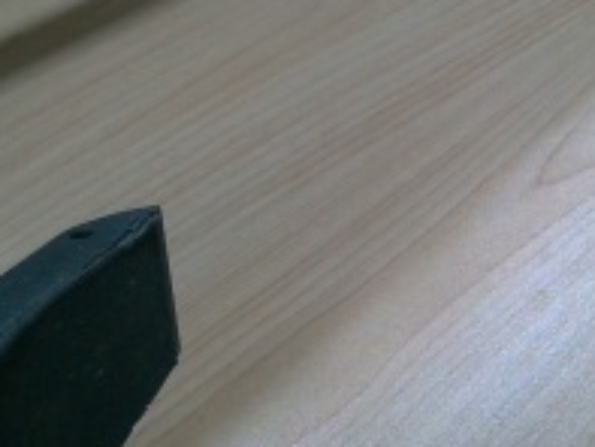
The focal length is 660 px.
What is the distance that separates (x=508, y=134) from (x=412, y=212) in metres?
0.038

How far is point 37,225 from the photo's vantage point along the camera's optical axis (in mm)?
203

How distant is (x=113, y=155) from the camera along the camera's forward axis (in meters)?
0.218

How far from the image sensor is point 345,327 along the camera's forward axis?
5.81 inches

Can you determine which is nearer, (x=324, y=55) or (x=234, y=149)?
(x=234, y=149)

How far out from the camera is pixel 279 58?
0.763ft

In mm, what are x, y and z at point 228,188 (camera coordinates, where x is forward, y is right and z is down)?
(191, -18, -10)

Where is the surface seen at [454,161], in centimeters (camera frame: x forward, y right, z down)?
(17.3, 4.3, -1.7)

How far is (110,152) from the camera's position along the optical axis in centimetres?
21.9

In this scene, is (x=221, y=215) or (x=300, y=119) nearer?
(x=221, y=215)

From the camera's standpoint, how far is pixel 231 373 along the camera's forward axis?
0.149 m

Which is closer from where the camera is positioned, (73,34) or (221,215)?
(221,215)

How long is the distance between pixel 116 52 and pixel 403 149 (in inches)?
5.29

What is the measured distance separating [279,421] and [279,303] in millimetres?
30

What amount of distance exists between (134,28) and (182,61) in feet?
0.136

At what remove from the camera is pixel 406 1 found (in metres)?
0.238

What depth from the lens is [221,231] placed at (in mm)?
180

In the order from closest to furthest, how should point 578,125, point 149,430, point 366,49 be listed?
point 149,430, point 578,125, point 366,49

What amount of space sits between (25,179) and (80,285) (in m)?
0.154

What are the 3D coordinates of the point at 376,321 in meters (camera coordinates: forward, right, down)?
(0.146, 0.018, 0.022)

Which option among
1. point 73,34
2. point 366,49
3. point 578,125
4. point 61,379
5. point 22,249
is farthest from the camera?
point 73,34

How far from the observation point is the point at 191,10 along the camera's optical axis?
0.901ft

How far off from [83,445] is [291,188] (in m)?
0.111
